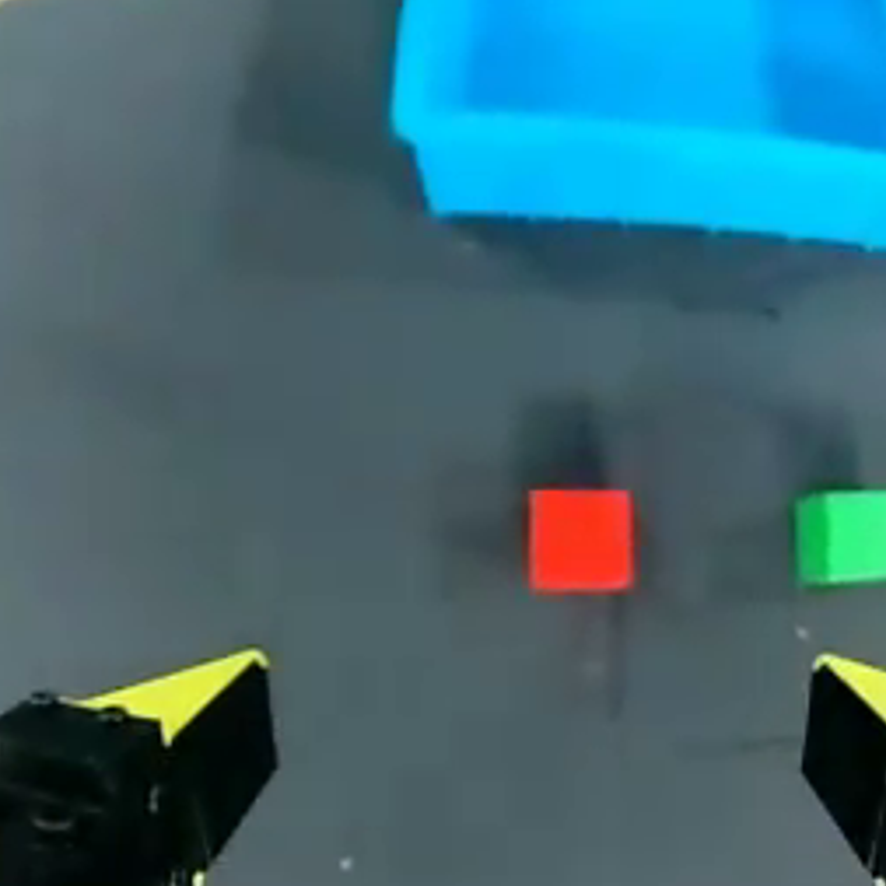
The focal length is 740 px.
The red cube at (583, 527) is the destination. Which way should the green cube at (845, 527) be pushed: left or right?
left
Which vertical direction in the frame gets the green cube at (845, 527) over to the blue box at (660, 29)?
up
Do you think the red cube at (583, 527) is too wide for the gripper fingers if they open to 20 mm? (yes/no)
yes
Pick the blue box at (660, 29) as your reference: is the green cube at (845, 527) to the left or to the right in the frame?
right
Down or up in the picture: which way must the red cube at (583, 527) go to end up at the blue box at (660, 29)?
up
